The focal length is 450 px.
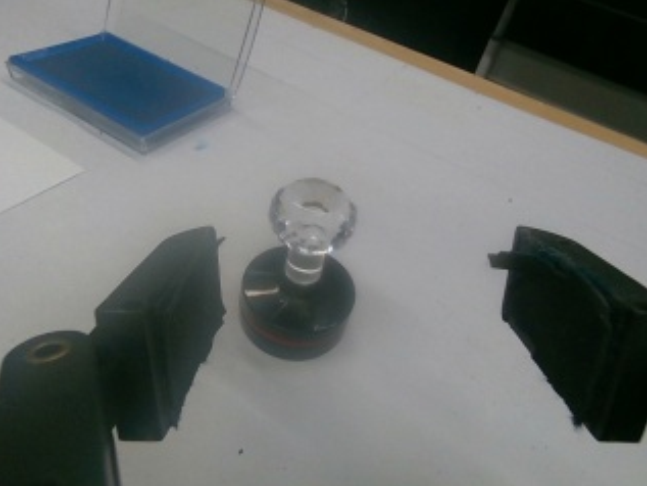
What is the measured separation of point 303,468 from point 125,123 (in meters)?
0.23

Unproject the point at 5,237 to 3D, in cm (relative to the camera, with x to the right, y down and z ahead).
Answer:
(-16.1, -0.3, 22.5)

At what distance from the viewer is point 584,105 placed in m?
1.55

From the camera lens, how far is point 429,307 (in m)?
0.24

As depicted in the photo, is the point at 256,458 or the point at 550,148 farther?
the point at 550,148

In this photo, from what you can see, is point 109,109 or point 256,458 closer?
point 256,458

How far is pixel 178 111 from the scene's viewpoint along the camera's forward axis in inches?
12.11

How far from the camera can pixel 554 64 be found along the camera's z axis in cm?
152.4

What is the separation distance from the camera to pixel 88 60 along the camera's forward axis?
33.8 cm

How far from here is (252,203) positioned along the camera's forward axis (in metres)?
0.28

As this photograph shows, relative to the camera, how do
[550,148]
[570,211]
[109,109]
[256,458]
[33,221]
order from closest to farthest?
1. [256,458]
2. [33,221]
3. [109,109]
4. [570,211]
5. [550,148]

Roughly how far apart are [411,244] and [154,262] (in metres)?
0.21

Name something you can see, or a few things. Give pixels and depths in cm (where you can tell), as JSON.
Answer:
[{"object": "clear knob", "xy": [313, 217]}, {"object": "stamp", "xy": [299, 288], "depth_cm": 19.7}]

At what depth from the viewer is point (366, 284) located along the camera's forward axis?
0.800 feet

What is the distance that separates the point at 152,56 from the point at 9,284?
8.95 inches

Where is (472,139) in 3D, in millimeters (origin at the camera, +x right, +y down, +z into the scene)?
(129, -89, 383)

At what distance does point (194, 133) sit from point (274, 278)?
0.542 ft

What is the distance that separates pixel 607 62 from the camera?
1436mm
